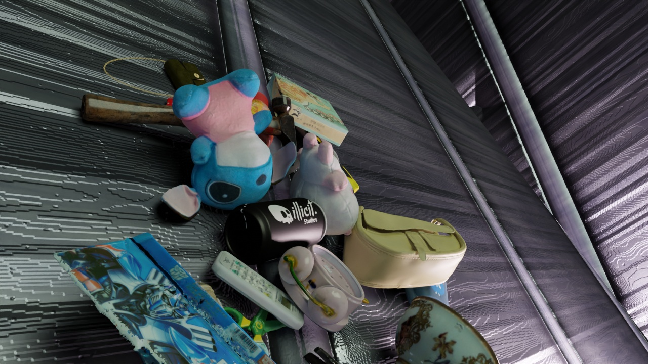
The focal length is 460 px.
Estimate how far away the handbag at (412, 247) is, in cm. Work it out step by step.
Edges: (344, 237), (464, 255)
Physical size ≈ 21.4 cm
Apparent size = sqrt((464 - 344)^2 + (255 - 237)^2) = 121 px
Depth = focal length * physical size / apparent size = 460 * 21.4 / 121 = 81.4 cm
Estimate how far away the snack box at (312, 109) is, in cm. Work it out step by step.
Edges: (267, 88), (348, 132)
Physical size ≈ 18.8 cm
Apparent size = sqrt((348 - 267)^2 + (132 - 88)^2) = 92 px
Depth = focal length * physical size / apparent size = 460 * 18.8 / 92 = 94.0 cm
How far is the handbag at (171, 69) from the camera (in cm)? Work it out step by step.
Edges: (105, 73), (205, 79)
Physical size ≈ 16.1 cm
Apparent size = sqrt((205 - 105)^2 + (79 - 73)^2) = 100 px
Depth = focal length * physical size / apparent size = 460 * 16.1 / 100 = 74.1 cm
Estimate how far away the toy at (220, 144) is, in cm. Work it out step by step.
Edges: (232, 71), (232, 209)
Physical size ≈ 18.9 cm
Apparent size = 209 - 71 = 138 px
Depth = focal length * physical size / apparent size = 460 * 18.9 / 138 = 63.0 cm
